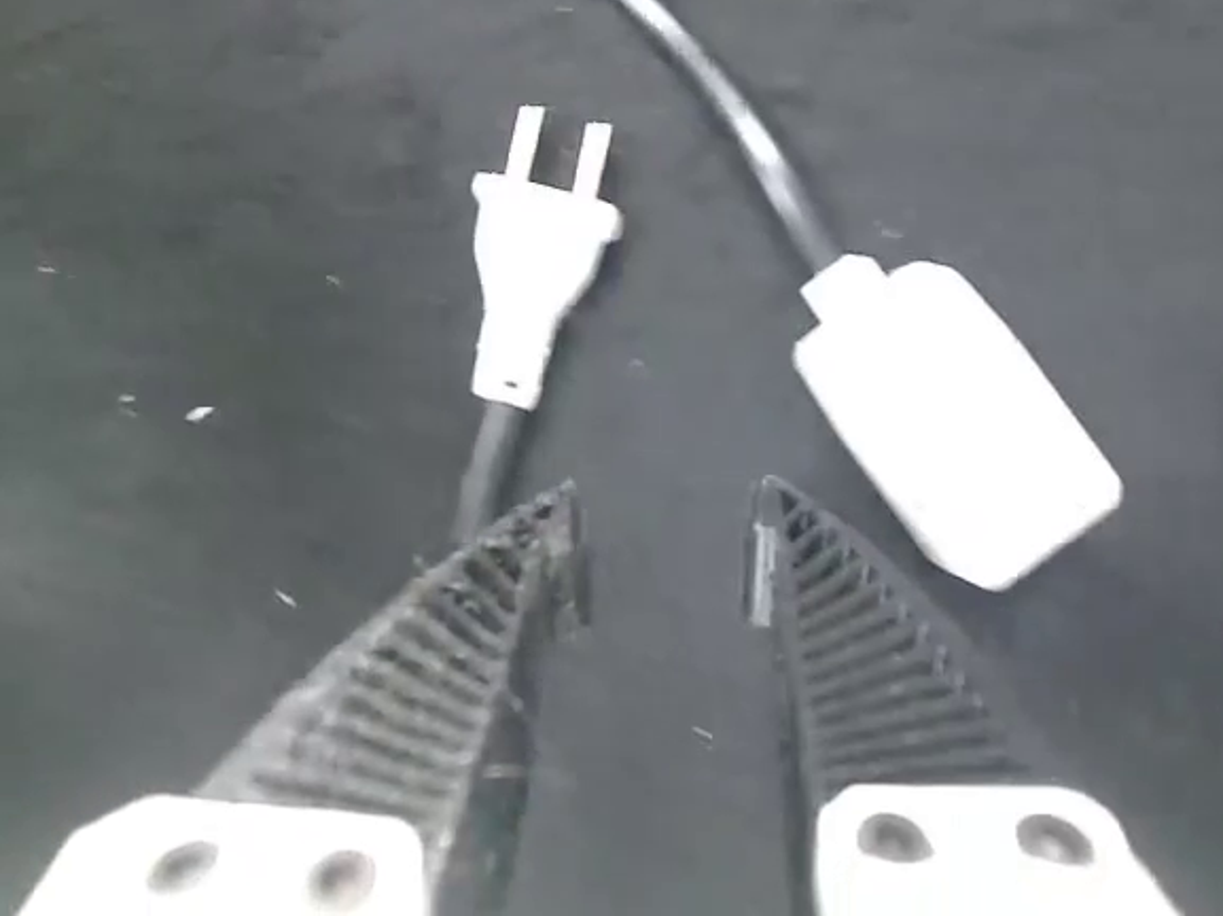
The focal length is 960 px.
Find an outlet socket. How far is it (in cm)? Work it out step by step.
Pixel: (954, 418)
Opposite edges: (837, 263), (1050, 554)
Apparent size = √((1050 - 837)² + (554 - 263)²) = 361 px
Physical size ≈ 5.9 cm
Depth = focal length × physical size / apparent size = 960 × 5.9 / 361 = 15.7 cm
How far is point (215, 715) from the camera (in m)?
0.18
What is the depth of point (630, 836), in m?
0.17
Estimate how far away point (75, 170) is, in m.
0.18
